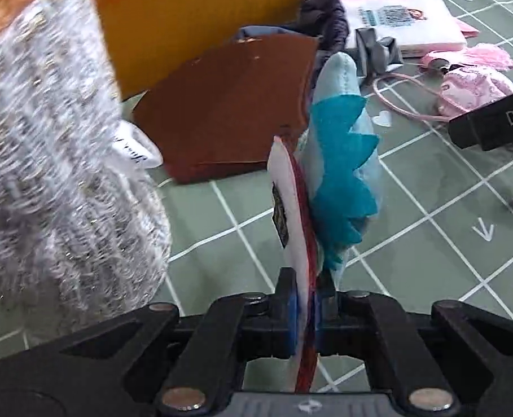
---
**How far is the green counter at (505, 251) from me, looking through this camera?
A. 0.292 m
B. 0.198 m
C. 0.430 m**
B

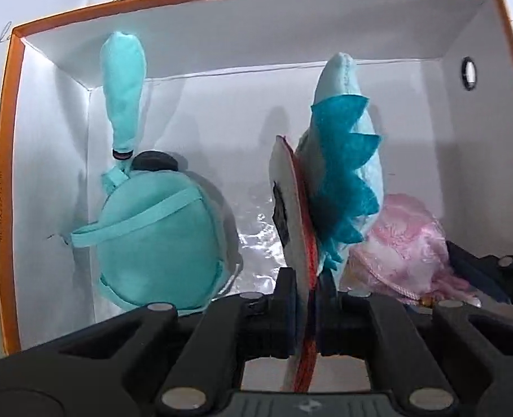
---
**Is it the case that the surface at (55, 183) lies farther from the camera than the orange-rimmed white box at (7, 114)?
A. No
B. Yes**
B

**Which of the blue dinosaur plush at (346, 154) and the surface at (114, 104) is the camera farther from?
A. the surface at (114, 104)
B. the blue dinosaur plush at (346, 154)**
A

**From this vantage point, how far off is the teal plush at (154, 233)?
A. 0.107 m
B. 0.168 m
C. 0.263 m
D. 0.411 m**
C

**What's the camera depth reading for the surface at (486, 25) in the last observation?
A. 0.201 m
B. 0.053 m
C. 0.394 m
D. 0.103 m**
A

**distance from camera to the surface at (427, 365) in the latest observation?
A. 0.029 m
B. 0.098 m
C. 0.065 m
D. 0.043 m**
C

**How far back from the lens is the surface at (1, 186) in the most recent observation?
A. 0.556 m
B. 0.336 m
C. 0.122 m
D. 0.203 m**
D

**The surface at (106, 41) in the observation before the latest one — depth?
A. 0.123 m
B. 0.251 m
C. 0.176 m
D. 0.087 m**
B

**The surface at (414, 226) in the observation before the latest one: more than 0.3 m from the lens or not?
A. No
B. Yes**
A

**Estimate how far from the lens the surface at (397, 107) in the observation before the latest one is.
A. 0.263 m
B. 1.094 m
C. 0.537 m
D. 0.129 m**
A

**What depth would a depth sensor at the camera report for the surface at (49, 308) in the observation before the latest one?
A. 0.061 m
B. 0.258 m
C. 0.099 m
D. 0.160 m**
D

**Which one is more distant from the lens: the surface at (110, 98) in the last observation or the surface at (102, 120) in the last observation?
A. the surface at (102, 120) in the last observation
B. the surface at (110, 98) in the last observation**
A

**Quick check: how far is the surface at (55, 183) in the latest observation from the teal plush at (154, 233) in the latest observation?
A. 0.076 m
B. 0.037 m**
A

